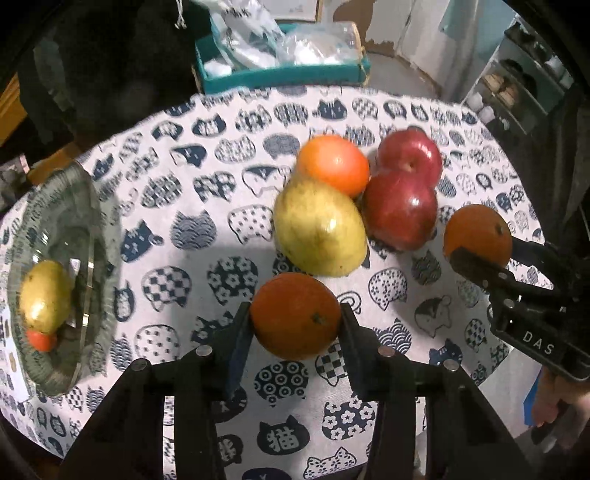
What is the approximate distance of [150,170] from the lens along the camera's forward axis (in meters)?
0.18

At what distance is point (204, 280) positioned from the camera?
0.547 ft

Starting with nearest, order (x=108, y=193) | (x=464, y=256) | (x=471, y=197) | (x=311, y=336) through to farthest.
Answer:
(x=311, y=336)
(x=464, y=256)
(x=108, y=193)
(x=471, y=197)

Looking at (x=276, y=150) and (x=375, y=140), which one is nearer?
(x=276, y=150)

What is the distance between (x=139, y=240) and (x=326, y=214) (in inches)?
6.01

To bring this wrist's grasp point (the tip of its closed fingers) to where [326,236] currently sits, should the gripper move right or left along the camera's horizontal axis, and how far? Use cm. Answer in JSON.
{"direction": "right", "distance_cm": 2.1}

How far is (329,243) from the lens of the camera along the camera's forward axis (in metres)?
0.14

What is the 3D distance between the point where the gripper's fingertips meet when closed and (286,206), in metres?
0.07

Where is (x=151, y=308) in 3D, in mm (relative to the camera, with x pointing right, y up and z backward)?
(-109, -46, -145)

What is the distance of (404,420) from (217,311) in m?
0.15

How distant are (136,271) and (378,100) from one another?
0.36 metres

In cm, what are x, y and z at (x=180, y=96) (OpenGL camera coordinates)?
(-33.9, 45.9, -50.5)

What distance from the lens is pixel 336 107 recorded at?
0.25 m

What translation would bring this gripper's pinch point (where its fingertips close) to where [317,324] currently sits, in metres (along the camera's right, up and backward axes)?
(0.010, 0.003, 0.040)

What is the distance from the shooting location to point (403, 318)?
0.592 feet

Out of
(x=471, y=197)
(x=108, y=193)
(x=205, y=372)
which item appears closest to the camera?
(x=205, y=372)

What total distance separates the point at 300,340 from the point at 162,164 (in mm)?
200

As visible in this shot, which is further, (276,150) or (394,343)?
(276,150)

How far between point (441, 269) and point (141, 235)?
29.1 cm

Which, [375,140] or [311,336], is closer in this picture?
[311,336]

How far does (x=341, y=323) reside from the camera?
0.326 feet

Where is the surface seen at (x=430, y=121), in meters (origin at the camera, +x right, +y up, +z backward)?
(0.221, 0.205, -0.273)

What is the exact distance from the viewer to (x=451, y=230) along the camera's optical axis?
0.455ft

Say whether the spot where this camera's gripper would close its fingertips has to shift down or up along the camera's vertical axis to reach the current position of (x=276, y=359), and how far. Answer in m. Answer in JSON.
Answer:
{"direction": "down", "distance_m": 0.049}

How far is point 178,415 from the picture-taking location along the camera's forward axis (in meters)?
0.04

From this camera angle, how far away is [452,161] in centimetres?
26.5

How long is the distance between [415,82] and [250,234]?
1.62 meters
